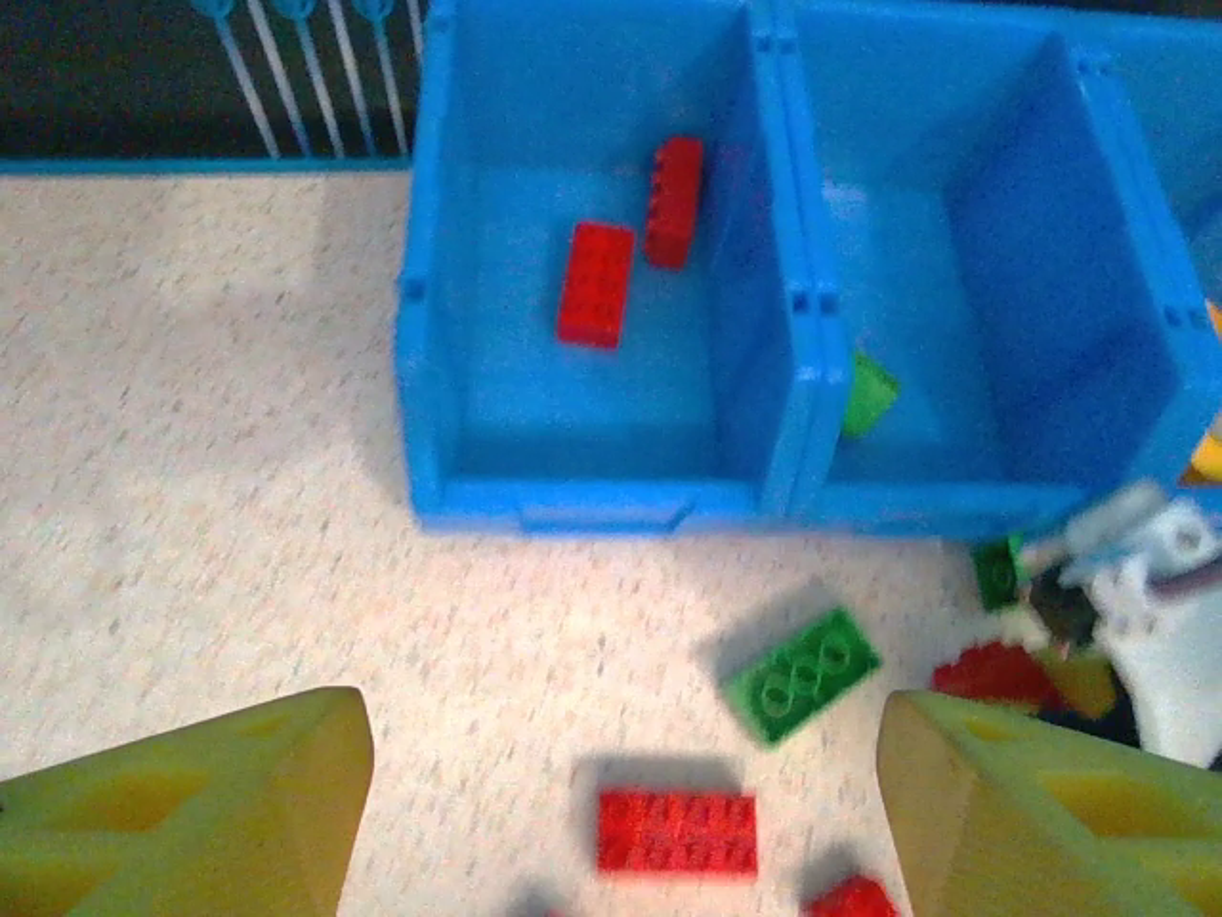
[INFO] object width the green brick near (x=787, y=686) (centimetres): 3.0
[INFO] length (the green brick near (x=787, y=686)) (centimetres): 6.6
